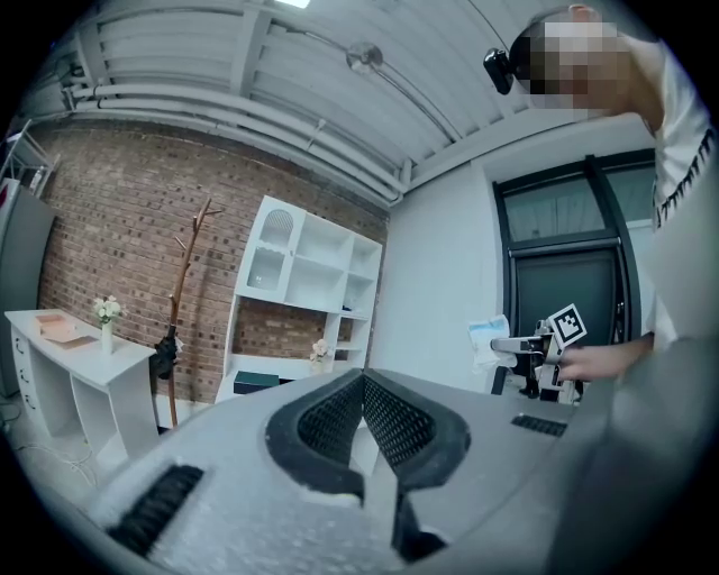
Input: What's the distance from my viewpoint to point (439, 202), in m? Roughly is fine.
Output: approx. 1.46 metres
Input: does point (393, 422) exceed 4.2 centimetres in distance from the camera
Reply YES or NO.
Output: YES
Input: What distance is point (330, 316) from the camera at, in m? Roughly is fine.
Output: approx. 1.34 metres
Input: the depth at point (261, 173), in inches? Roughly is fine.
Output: approx. 47 inches
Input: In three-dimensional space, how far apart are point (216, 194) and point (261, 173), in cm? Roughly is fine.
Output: approx. 43 centimetres
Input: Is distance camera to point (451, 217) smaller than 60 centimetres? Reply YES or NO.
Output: NO
